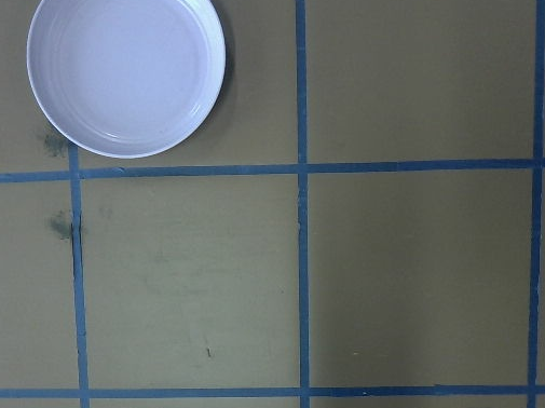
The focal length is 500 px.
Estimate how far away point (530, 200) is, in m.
0.51
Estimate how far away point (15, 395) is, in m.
0.55
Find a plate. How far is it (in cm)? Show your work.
Position in the image: (127, 56)
Opposite edges: (28, 71), (223, 71)
Apparent size = 223 - 28 = 195 px
Physical size ≈ 19.4 cm
Distance = focal length × physical size / apparent size = 500 × 19.4 / 195 = 49.7 cm
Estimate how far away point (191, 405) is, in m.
0.54
